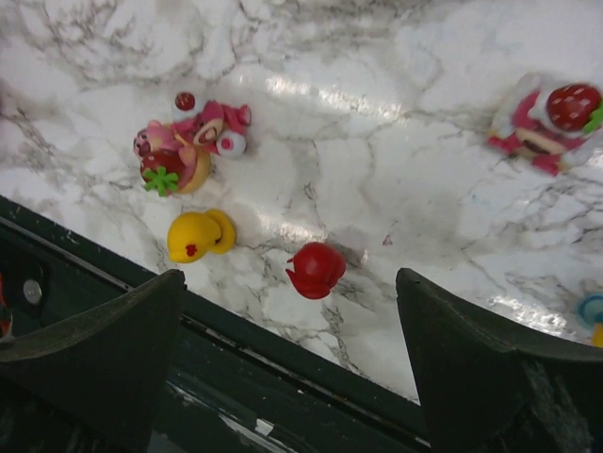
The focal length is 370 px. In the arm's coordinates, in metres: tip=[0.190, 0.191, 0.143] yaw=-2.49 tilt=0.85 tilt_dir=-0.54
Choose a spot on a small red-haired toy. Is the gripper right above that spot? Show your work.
Small red-haired toy: pixel (318, 266)
Spot straight below the gripper: (366, 237)
Gap right in the image ≈ -0.020 m
Gap up in the image ≈ -0.014 m
Image right, in the arm's axes = (cos(yaw), sin(yaw)) = (cos(-2.49), sin(-2.49)) = (-0.795, -0.606)
Image up, in the arm's axes = (-sin(yaw), cos(yaw)) = (0.606, -0.795)
Move = gap right × image right + gap up × image up = -0.020 × (-0.795, -0.606) + (-0.014) × (0.606, -0.795) = (0.007, 0.023) m
New position = tip + move = (0.190, 0.191) + (0.007, 0.023) = (0.197, 0.214) m
Distance to move = √(0.007² + 0.023²) = 0.024 m
Lined up (within 0.02 m)? 0.024 ≥ 0.02, so no
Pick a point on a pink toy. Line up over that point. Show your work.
Pink toy: pixel (547, 123)
Spot straight below the gripper: (366, 237)
Gap right in the image ≈ 0.101 m
Gap up in the image ≈ 0.065 m
Image right, in the arm's axes = (cos(yaw), sin(yaw)) = (cos(-2.49), sin(-2.49)) = (-0.795, -0.606)
Image up, in the arm's axes = (-sin(yaw), cos(yaw)) = (0.606, -0.795)
Move = gap right × image right + gap up × image up = 0.101 × (-0.795, -0.606) + 0.065 × (0.606, -0.795) = (-0.041, -0.113) m
New position = tip + move = (0.190, 0.191) + (-0.041, -0.113) = (0.149, 0.078) m
Distance to move = √((-0.041)² + (-0.113)²) = 0.120 m
Lined up already (within 0.02 m)? 0.120 ≥ 0.02, so no
